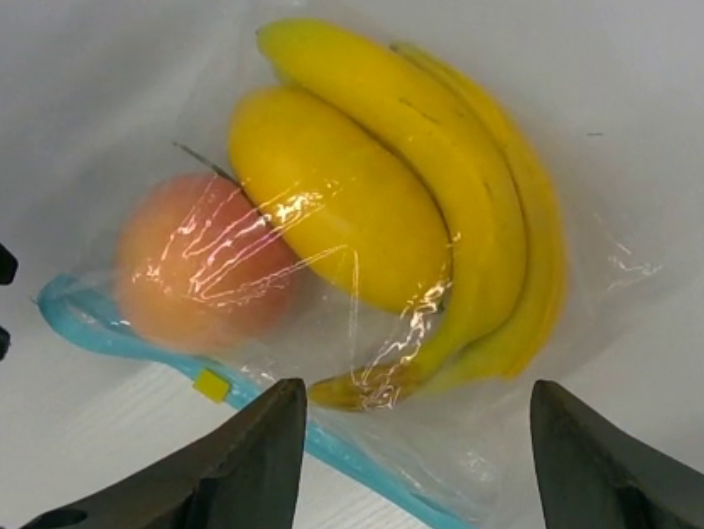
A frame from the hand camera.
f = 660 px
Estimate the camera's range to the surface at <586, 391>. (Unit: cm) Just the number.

28.5

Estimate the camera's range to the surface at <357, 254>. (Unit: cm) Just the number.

25.8

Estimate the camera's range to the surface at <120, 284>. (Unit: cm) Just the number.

27.6

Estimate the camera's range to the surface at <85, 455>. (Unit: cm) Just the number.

32.8

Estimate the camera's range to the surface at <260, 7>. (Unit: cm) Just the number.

34.8

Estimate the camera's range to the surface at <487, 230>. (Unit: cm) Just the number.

24.3

